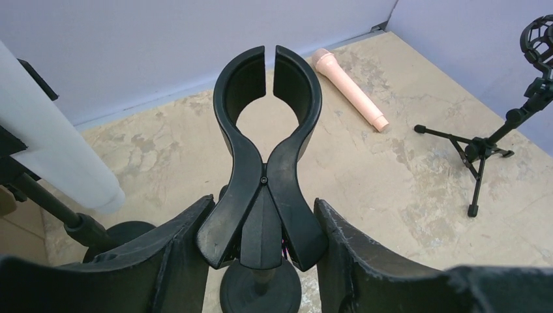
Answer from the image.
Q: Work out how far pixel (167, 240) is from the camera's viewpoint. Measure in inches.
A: 3.4 in, roughly.
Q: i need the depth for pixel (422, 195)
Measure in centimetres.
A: 49.4 cm or so.
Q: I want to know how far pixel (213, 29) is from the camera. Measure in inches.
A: Roughly 20.6 in.
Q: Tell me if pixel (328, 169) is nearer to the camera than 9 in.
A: No.
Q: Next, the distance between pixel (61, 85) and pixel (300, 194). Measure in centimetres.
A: My estimate is 52.1 cm.
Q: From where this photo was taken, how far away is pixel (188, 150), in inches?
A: 19.5 in or so.
